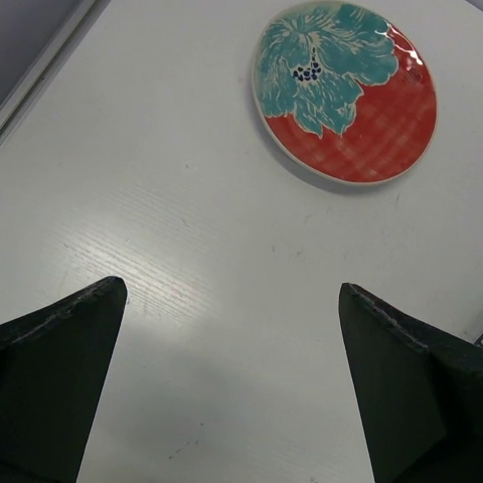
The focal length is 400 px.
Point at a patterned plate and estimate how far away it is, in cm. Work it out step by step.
Pixel: (342, 86)
Edges: (258, 44), (429, 139)
Span in pixels = √((429 - 258)² + (139 - 44)²) = 196 px
Actual span ≈ 21.1 cm
Depth = focal length · actual span / span in pixels = 400 · 21.1 / 196 = 43.1 cm
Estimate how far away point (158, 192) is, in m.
0.38
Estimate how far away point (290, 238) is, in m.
0.40
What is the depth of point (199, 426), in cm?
34.4
